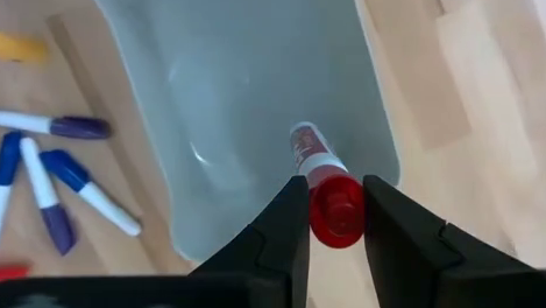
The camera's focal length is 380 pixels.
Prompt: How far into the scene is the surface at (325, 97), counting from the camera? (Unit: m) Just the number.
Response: 0.286

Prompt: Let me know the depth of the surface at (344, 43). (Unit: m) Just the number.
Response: 0.247

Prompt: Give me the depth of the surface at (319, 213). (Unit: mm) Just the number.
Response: 99

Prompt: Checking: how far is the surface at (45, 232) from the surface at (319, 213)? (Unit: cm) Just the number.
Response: 27.1

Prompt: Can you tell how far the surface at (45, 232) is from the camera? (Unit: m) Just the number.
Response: 0.298

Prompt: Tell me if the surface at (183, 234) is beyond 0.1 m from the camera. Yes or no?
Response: Yes

